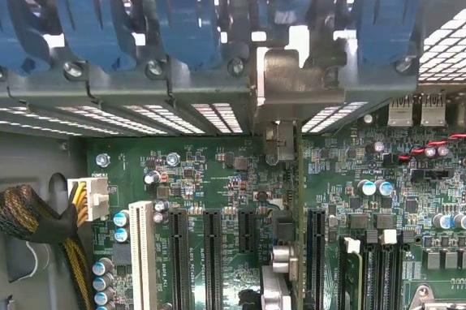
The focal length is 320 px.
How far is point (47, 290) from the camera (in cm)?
16.5
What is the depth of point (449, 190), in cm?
18.9
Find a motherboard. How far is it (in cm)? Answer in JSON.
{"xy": [410, 225], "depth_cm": 19.2}
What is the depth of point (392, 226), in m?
0.187
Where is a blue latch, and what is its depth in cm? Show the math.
Position in the image: (96, 26)
Endpoints: (65, 36), (132, 36)
Apparent span = 132 - 65 = 67 px
Actual span: about 1.3 cm
Distance = focal length * actual span / apparent span = 320 * 1.3 / 67 = 6.2 cm
